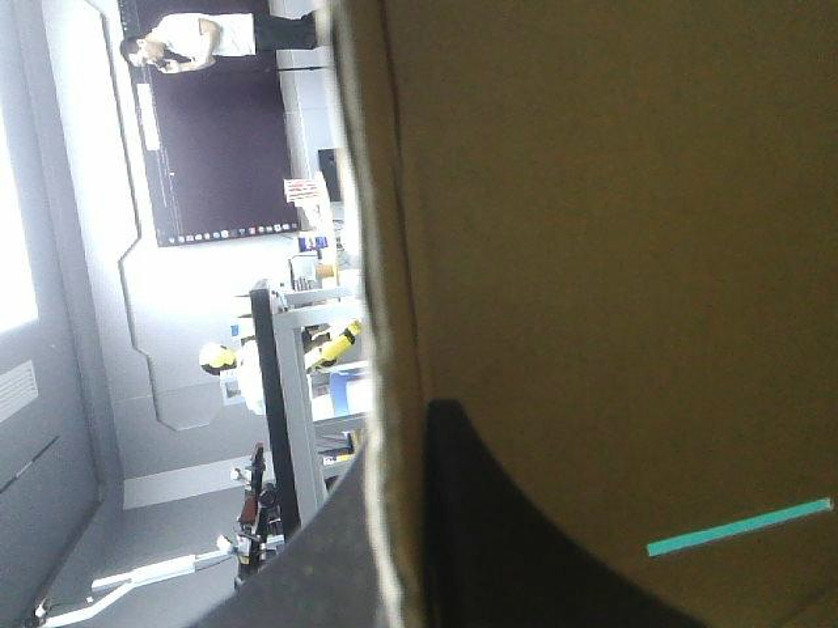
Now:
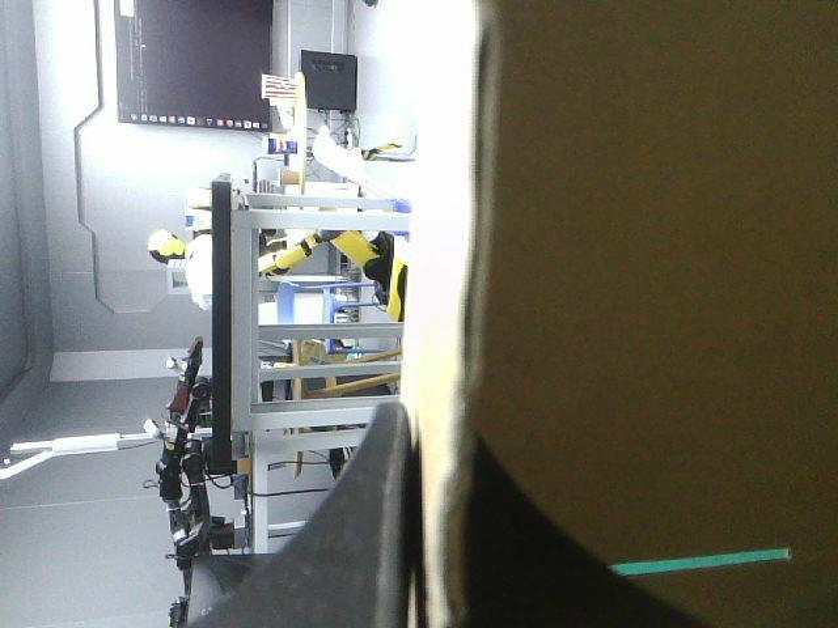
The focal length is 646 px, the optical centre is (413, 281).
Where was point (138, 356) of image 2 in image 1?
[203, 471]
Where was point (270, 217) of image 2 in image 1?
[310, 315]
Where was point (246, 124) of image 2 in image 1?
[277, 228]
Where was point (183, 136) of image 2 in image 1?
[221, 249]
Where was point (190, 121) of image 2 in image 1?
[224, 234]
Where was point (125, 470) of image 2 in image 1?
[204, 593]
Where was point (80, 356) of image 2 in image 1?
[149, 480]
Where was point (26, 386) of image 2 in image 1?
[101, 519]
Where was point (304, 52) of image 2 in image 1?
[320, 152]
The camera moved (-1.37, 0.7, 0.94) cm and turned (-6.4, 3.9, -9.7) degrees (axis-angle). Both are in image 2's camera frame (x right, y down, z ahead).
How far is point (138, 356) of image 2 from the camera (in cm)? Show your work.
In image 1: (203, 471)
Lens distortion: small
Corrected for the turn = (203, 471) rotated by (6.4, -3.9, 9.7) degrees = (136, 358)
Disparity in x = 136 − 138 = -2 px, too small to triangulate
Depth ≈ 388.1 cm
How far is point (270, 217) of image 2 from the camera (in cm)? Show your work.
In image 1: (310, 315)
Lens distortion: small
Corrected for the turn = (310, 315) rotated by (6.4, -3.9, 9.7) degrees = (266, 221)
Disparity in x = 266 − 270 = -4 px, too small to triangulate
Depth ≈ 163.5 cm
